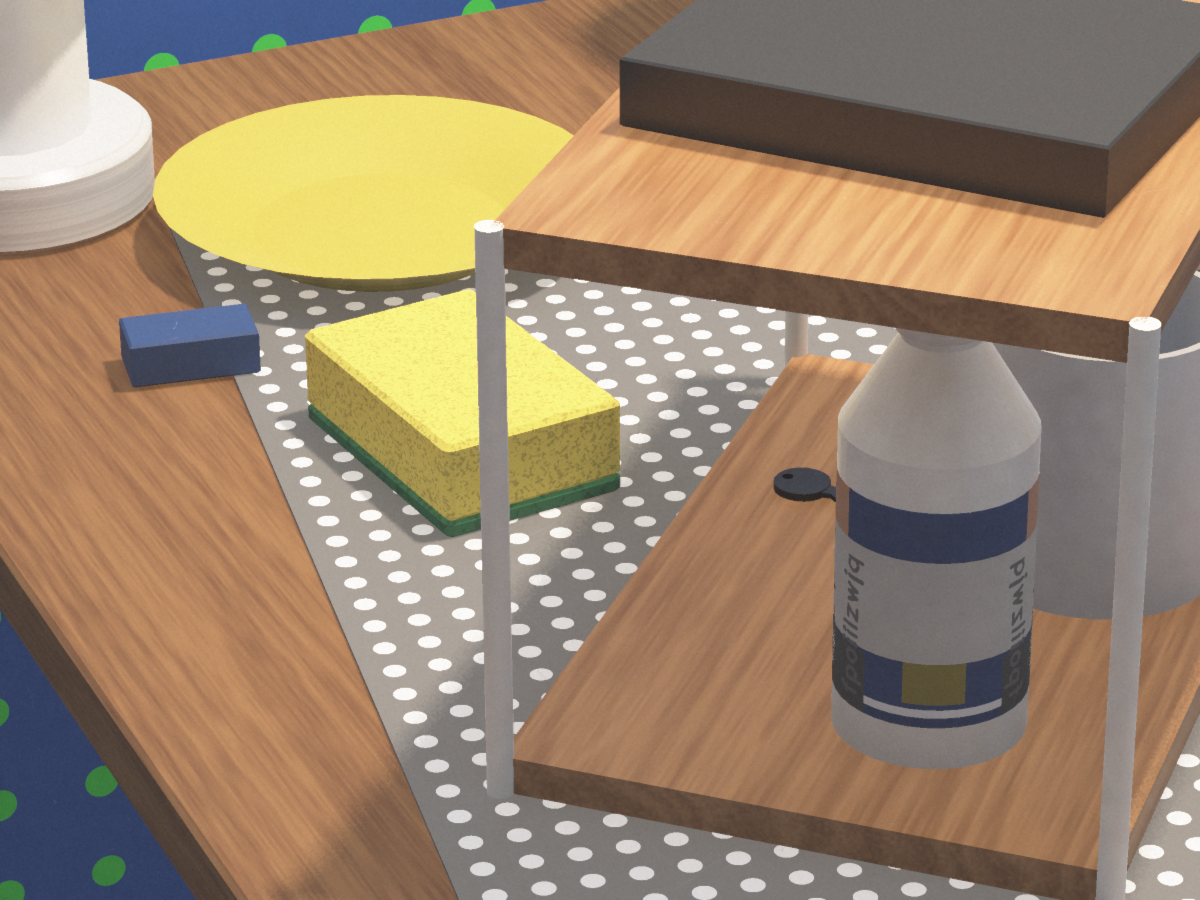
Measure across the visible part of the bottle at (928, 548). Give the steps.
Real size ≈ 6.2 cm
Edges: (835, 545), (1035, 553)
Size in pixels = √((1035 - 835)² + (553 - 545)²) = 200 px
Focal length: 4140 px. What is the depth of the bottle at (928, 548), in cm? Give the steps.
Depth = focal length × real size / size in pixels = 4140 × 6.2 / 200 = 128.3 cm
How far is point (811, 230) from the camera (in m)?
1.216
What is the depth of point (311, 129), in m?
1.741
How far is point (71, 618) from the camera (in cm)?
141.3
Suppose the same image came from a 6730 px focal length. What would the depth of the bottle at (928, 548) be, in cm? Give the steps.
Depth = focal length × real size / size in pixels = 6730 × 6.2 / 200 = 208.6 cm
